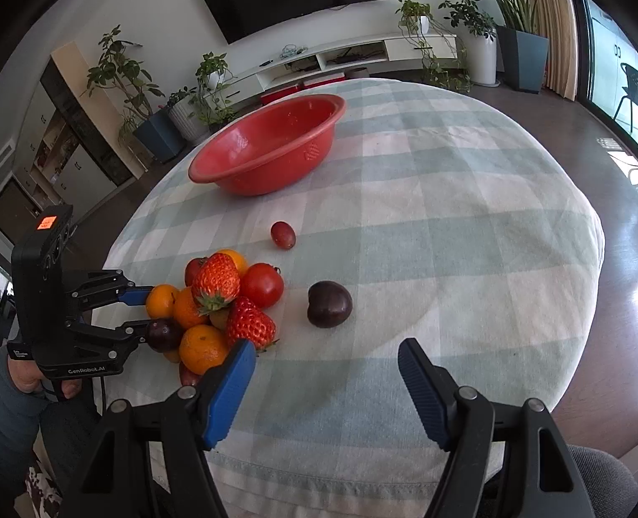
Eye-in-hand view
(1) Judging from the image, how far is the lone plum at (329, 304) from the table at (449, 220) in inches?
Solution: Approximately 4.6 inches
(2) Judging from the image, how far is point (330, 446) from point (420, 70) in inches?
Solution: Approximately 96.1 inches
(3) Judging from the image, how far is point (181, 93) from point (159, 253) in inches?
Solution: Approximately 90.1 inches
